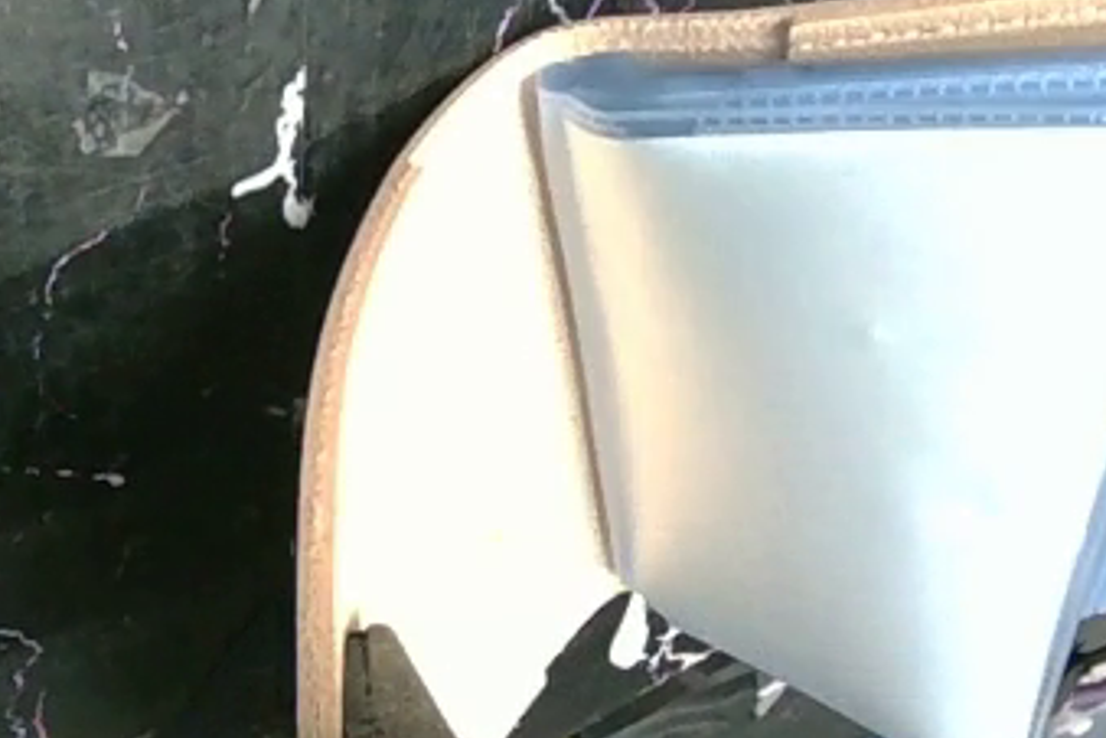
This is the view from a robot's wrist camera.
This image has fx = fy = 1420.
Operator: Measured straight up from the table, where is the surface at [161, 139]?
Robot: Approx. 0 mm
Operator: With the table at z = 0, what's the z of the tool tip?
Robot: Approx. 17 mm
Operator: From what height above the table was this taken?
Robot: Approx. 96 mm
